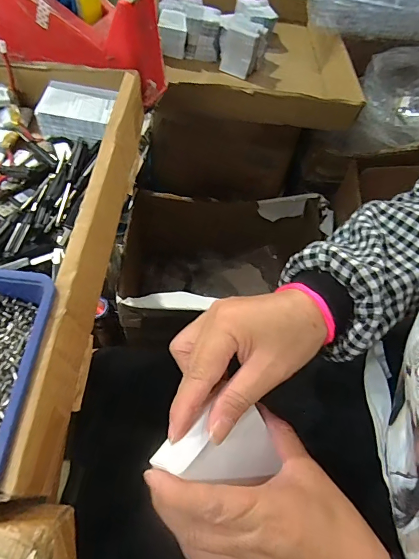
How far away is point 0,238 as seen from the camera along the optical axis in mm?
278

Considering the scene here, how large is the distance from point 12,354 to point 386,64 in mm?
801

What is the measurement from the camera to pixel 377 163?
28.67 inches

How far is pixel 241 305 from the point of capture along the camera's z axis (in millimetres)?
252

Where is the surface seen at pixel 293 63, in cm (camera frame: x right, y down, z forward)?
(16.9, -43.8, 74.3)

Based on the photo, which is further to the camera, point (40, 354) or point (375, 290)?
point (375, 290)

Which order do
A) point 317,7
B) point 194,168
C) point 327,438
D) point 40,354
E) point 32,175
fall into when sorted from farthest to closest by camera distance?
point 194,168, point 317,7, point 327,438, point 32,175, point 40,354

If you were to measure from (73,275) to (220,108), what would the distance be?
1.518 feet

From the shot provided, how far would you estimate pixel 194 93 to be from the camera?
1.869ft

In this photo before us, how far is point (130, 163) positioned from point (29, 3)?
0.179 m

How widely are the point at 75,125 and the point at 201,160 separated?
1.654 ft

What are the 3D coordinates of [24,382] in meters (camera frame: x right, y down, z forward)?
(-0.102, 0.056, 0.203)

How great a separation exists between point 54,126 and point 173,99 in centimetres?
30.5

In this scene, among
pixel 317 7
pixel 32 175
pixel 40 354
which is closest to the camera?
pixel 40 354

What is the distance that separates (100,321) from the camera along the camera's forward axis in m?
0.871

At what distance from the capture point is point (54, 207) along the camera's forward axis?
29.4cm

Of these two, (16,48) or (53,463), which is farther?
(16,48)

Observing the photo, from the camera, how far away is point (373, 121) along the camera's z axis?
70.5 centimetres

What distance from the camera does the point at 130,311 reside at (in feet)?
2.310

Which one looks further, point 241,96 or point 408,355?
point 241,96

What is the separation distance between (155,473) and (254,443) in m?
0.074

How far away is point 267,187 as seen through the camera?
0.868 m

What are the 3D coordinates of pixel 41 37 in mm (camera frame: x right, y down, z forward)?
(-168, -242, 350)
